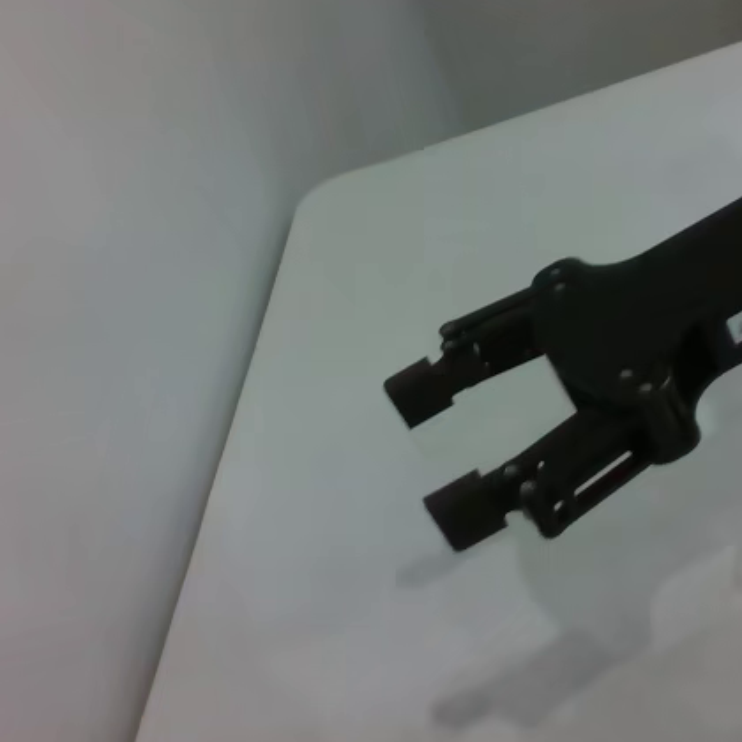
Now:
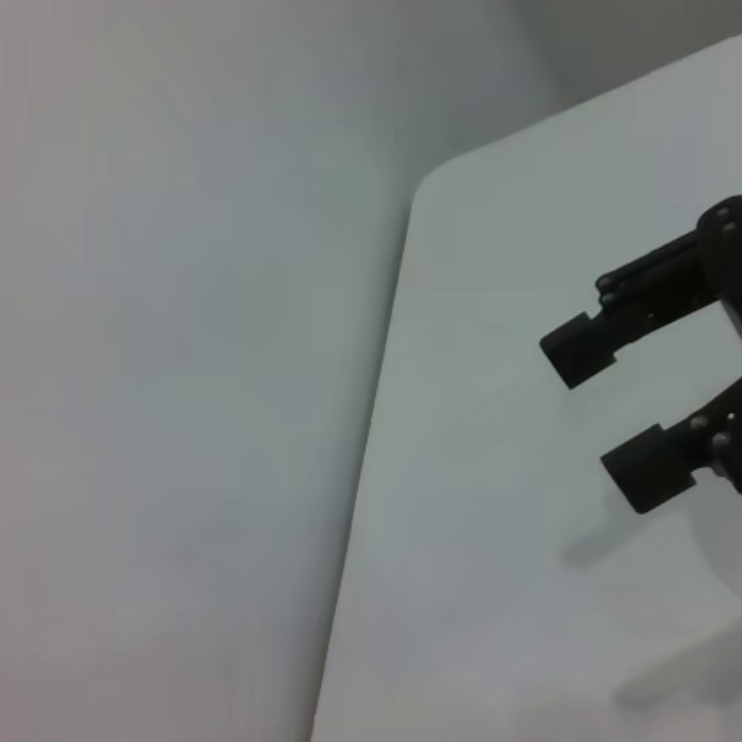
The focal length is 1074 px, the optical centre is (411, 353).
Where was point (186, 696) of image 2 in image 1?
[22, 699]
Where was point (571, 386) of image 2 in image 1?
[411, 425]
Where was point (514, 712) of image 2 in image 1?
[341, 724]
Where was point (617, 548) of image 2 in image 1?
[450, 570]
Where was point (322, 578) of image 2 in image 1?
[171, 585]
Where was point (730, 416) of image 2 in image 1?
[540, 464]
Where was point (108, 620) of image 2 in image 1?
out of view
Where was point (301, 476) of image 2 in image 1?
[157, 483]
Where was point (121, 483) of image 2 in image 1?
out of view
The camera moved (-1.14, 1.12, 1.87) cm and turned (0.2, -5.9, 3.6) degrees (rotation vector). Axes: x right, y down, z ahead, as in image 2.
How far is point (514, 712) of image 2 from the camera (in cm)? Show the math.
In image 1: (341, 724)
Lens distortion: small
Corrected for the turn = (341, 724) rotated by (-0.2, 5.9, -3.6) degrees = (475, 728)
Parallax in x = 475 - 514 = -39 px
Pixels from centre = 475 - 411 = 64 px
Depth = (focal length × move right - pixels from centre × move ahead) / parallax = (1074 × (-1.14) - 64 × 1.87) / (-39) = (-1224.36 - 119.68) / (-39) = -1344.04 / (-39) = 34.5 cm
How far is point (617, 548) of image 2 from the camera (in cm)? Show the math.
In image 1: (450, 570)
Lens distortion: small
Corrected for the turn = (450, 570) rotated by (-0.2, 5.9, -3.6) degrees = (575, 570)
Parallax in x = 575 - 617 = -42 px
Pixels from centre = 575 - 411 = 164 px
Depth = (focal length × move right - pixels from centre × move ahead) / parallax = (1074 × (-1.14) - 164 × 1.87) / (-42) = (-1224.36 - 306.68) / (-42) = -1531.04 / (-42) = 36.5 cm
